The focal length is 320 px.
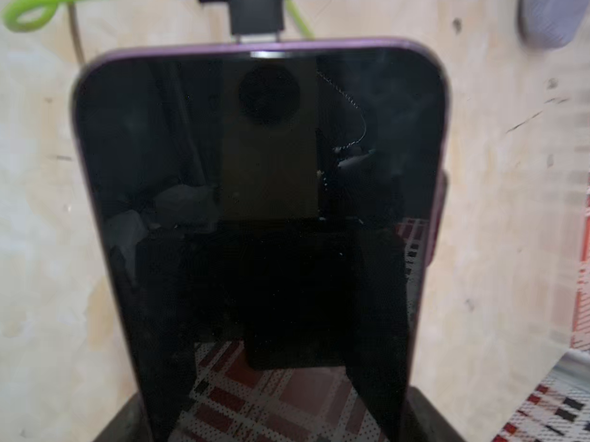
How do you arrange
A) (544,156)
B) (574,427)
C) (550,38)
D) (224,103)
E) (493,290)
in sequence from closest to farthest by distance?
(224,103)
(550,38)
(493,290)
(544,156)
(574,427)

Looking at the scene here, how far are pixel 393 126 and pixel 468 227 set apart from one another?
0.27 m

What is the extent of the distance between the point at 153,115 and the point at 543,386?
71.6 cm

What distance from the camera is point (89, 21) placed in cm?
12.0

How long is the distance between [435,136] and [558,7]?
1.032 feet

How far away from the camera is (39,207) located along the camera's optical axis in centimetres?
11.5

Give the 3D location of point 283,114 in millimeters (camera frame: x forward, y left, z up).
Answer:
(66, 3, 20)

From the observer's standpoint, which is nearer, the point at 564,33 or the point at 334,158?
the point at 334,158

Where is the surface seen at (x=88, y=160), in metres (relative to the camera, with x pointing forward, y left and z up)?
(0.064, 0.043, 0.012)

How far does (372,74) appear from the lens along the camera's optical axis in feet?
0.21

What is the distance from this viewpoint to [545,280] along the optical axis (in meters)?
0.44

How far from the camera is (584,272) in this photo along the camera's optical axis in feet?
1.74

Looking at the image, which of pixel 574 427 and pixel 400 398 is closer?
pixel 400 398

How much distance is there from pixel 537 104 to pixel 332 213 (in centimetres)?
38.5

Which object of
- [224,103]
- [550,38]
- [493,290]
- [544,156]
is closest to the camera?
[224,103]

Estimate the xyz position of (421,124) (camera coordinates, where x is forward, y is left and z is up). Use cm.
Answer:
(6.8, -2.5, 1.8)

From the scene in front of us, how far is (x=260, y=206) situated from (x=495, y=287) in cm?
36.3

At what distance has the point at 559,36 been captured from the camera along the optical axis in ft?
0.96

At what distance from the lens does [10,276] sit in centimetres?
11.2

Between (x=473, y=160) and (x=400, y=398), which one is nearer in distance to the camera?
(x=400, y=398)

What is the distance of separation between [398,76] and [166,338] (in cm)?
7.6

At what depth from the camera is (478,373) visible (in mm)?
358

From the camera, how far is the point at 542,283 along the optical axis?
43.0 cm
